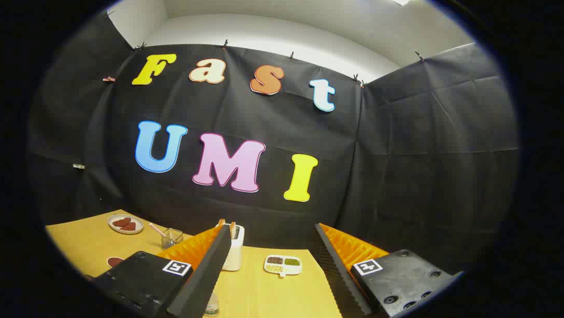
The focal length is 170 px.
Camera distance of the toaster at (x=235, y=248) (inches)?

Around 18.7 in.

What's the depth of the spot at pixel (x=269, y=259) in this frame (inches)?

24.4 in.

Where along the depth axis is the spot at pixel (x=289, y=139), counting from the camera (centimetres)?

Maybe 92.2 cm.

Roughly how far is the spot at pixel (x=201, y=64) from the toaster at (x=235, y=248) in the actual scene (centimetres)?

I get 117.1 cm.

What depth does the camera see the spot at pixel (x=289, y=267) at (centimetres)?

Close to 56.0 cm.

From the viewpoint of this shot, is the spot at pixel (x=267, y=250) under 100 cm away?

yes

